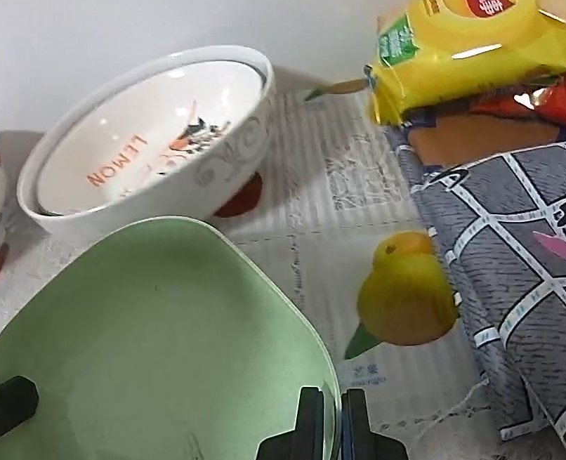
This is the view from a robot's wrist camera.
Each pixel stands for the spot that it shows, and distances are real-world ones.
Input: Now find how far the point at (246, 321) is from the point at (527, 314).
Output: 4.1 inches
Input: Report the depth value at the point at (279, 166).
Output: 12.3 inches
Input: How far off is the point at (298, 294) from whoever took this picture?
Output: 9.1 inches
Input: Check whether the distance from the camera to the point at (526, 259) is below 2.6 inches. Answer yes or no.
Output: no
